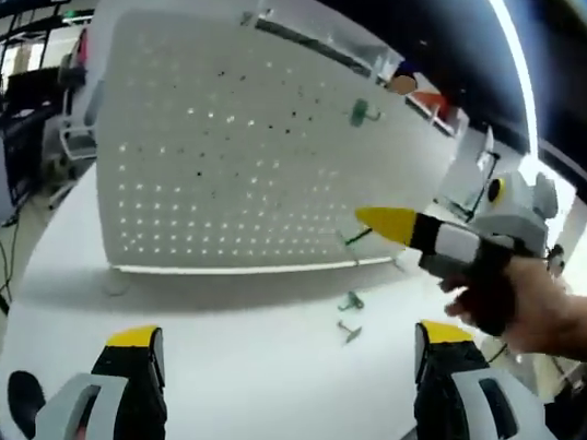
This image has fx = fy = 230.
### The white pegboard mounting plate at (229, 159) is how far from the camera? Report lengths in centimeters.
28.4 cm

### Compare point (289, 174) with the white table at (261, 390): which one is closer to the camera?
the white table at (261, 390)

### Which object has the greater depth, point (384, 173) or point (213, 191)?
point (384, 173)

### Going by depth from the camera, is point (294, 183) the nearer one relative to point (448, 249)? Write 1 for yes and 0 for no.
0

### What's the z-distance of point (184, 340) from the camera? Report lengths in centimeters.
25.7 cm

